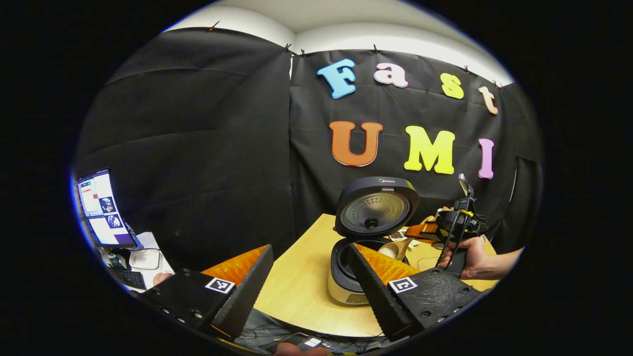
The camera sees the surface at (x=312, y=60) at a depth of 818 mm.
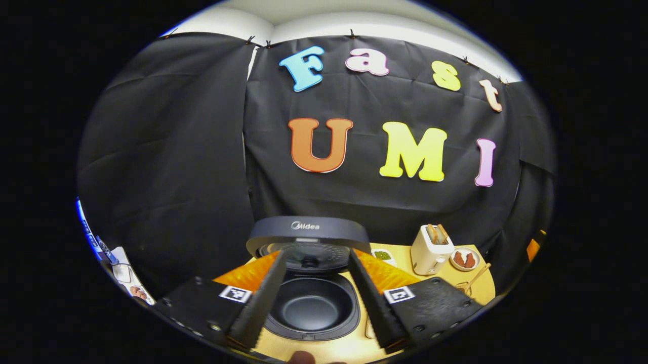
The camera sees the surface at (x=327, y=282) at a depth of 322 mm.
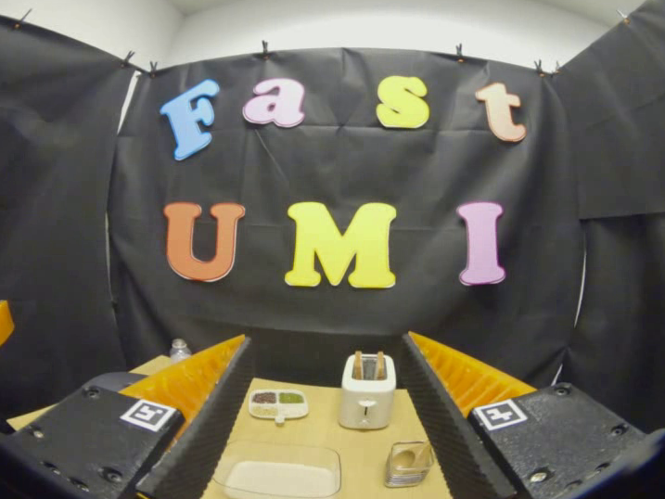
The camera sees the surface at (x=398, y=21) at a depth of 1268 mm.
